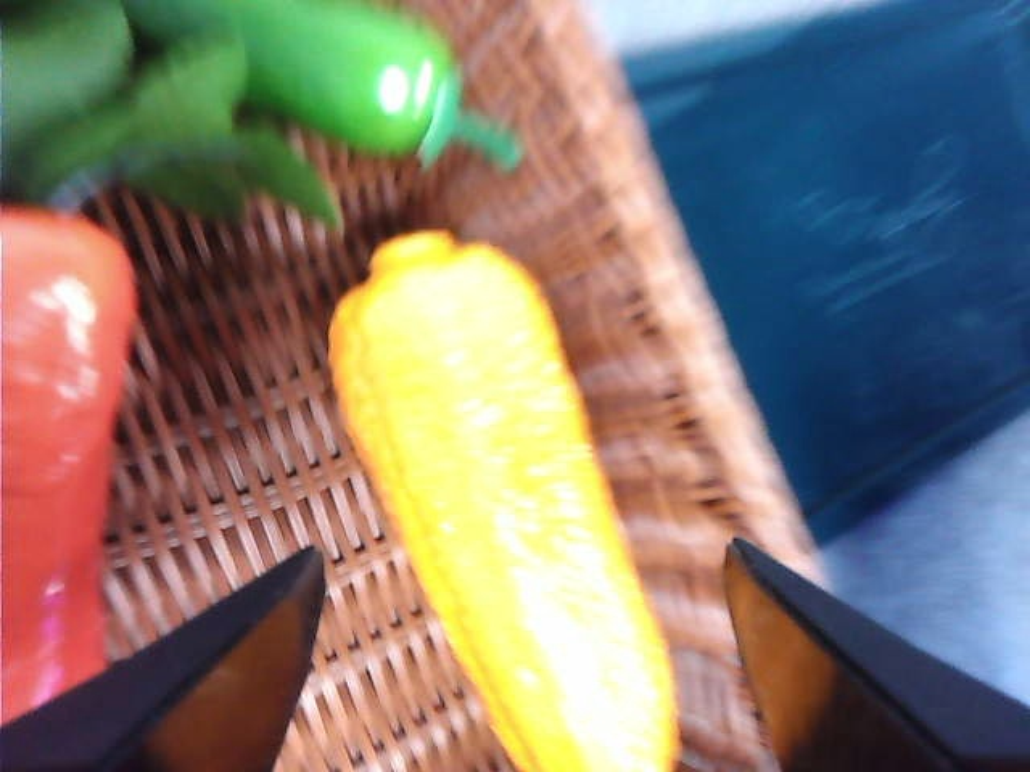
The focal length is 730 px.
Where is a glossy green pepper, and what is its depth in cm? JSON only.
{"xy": [330, 65], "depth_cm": 15.2}
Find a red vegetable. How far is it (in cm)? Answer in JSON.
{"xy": [49, 451], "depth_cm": 12.8}
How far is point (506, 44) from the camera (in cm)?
16.7
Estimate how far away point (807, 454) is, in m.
0.245
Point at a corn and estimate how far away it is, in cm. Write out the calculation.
Location: (498, 549)
Edges: (406, 549), (603, 480)
Size in the image = sqrt((603 - 406)**2 + (549 - 480)**2) = 209 px
Physical size ~ 4.4 cm
Depth = focal length * physical size / size in the image = 730 * 4.4 / 209 = 15.4 cm
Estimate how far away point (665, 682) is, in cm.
16.0
